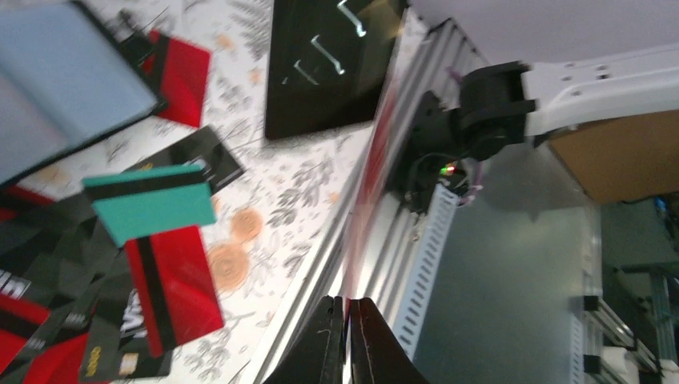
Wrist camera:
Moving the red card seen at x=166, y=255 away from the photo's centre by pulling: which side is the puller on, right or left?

left

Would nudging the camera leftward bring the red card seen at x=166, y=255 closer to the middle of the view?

yes

